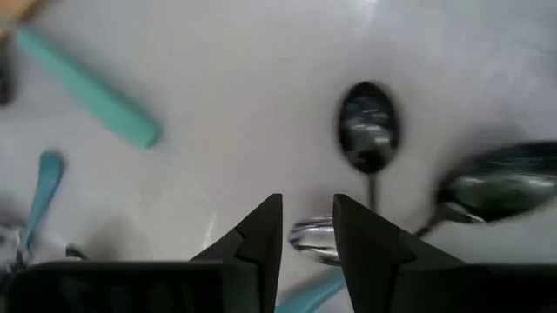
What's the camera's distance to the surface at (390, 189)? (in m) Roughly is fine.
From the viewpoint of this photo, the surface at (390, 189) is 0.16 m away.

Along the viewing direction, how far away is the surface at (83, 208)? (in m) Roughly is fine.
The z-distance from the camera to the surface at (83, 208) is 0.24 m.

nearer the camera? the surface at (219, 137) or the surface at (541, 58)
Between the surface at (541, 58) and the surface at (219, 137), the nearer to the camera turns out to be the surface at (541, 58).

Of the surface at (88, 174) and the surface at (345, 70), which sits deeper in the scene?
Seen from the camera, of the surface at (88, 174) and the surface at (345, 70) the further one is the surface at (88, 174).

